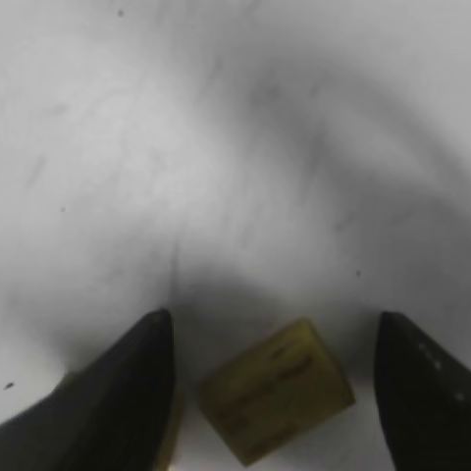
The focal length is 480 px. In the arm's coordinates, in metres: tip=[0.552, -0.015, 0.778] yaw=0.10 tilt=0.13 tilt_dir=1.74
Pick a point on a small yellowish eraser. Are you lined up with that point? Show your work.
Small yellowish eraser: pixel (276, 402)
Where the gripper would land: (273, 361)
Gap right in the picture ~ 0.001 m
Gap up in the picture ~ -0.007 m
Picture right, in the arm's axes = (cos(yaw), sin(yaw)) = (cos(0.10), sin(0.10)) = (0.995, 0.100)
Picture up, in the arm's axes = (-sin(yaw), cos(yaw)) = (-0.100, 0.995)
Move = gap right * picture right + gap up * picture up = 0.001 * (0.995, 0.100) + (-0.007) * (-0.100, 0.995) = (0.002, -0.007) m
Goal = tip + move = (0.552, -0.015) + (0.002, -0.007) = (0.554, -0.022) m
Distance to move = sqrt(0.002**2 + (-0.007)**2) = 0.007 m
Lined up (within 0.02 m)? 0.007 < 0.02, so yes
